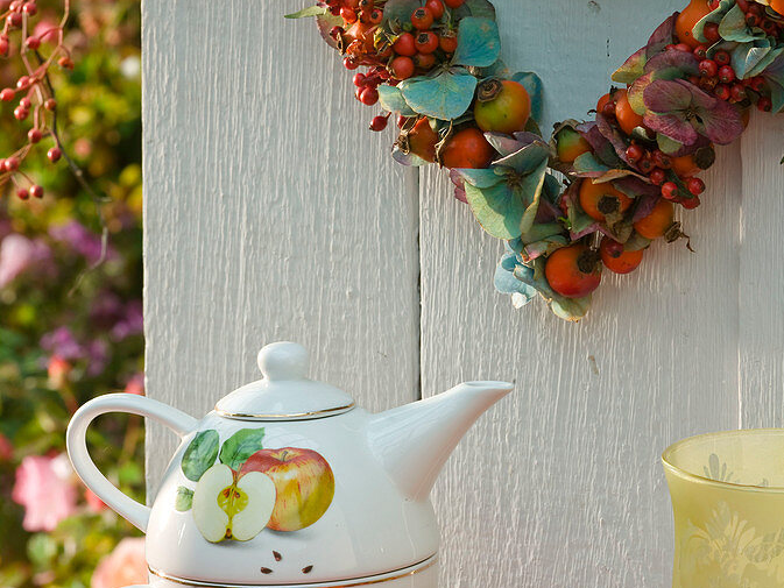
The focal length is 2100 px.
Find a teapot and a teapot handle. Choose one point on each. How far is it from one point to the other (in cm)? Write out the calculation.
Teapot: pixel (285, 531), depth ≈ 81.0 cm
Teapot handle: pixel (91, 467), depth ≈ 87.7 cm
Difference across the image ≈ 8.9 cm
Depth difference = 87.7 - 81.0 = 6.7 cm
Straight-line distance = √(difference across the image² + depth difference²) = √(8.9² + 6.7²) = 11.1 cm
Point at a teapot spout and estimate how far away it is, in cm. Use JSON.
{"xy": [428, 432], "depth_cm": 83.8}
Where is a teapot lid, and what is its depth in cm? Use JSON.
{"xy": [283, 389], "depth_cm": 84.7}
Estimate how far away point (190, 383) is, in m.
0.990
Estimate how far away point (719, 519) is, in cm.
78.2
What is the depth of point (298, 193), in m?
0.966
